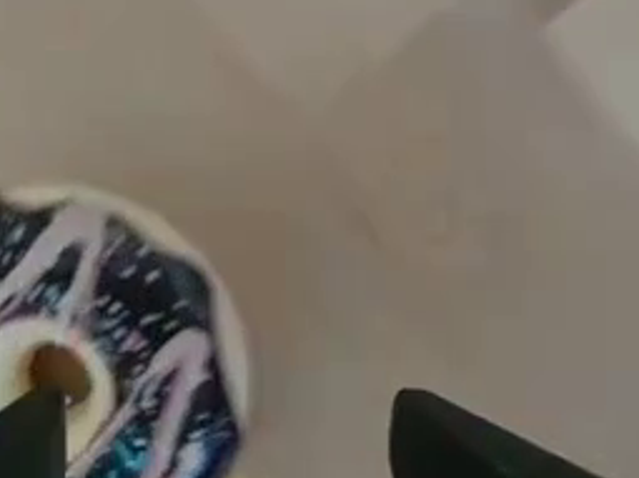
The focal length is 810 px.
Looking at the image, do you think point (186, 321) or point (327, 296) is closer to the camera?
point (186, 321)

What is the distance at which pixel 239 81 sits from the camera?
0.17 m

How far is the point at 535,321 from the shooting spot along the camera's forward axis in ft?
0.57

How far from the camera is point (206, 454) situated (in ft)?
0.51

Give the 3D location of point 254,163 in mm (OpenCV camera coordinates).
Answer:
(-14, -15, 172)

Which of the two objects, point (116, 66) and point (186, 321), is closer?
point (186, 321)

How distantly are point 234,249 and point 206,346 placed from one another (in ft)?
0.10

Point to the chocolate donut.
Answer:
(61,374)

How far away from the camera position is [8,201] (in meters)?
0.15

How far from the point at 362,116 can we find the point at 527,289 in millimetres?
48

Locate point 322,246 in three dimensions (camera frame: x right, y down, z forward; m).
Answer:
(0.000, 0.002, 0.174)

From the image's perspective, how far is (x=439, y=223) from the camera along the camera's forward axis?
0.565 feet

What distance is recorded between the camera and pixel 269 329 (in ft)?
0.58

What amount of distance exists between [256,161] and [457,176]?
0.131 ft

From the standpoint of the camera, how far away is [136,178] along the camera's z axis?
0.17 m

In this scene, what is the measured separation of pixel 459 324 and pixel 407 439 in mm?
69

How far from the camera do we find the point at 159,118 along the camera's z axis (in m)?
0.17
